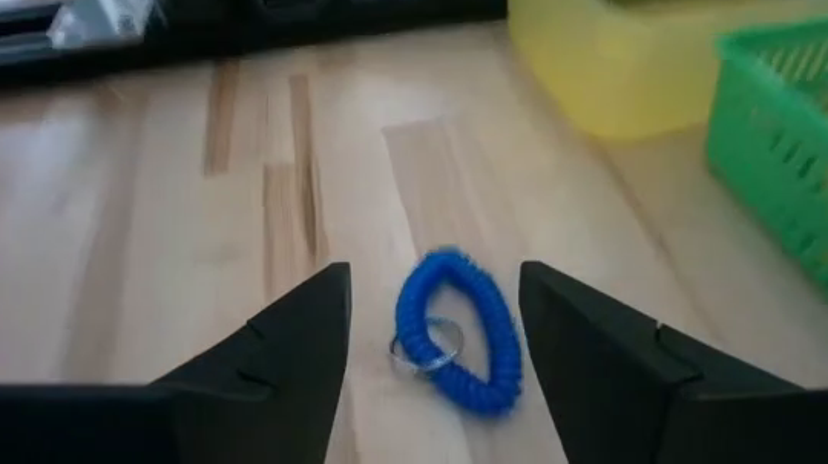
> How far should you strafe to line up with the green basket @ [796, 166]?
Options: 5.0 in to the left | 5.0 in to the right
5.0 in to the right
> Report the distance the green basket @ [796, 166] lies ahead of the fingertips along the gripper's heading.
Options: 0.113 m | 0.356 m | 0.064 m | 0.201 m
0.064 m
